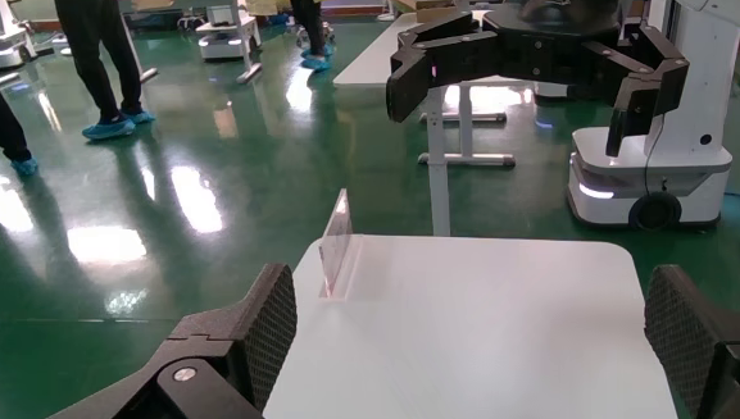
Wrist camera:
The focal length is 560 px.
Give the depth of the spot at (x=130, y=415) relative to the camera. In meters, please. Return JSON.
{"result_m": 0.105}
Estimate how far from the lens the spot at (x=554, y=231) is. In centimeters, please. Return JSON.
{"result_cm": 217.2}
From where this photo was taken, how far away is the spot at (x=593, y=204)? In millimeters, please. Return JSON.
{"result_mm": 1998}
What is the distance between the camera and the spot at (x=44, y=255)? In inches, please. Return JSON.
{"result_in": 97.2}
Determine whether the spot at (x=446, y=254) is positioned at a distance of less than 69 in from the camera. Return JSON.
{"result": true}
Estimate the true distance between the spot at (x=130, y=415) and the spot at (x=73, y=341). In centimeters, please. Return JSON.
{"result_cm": 216.3}
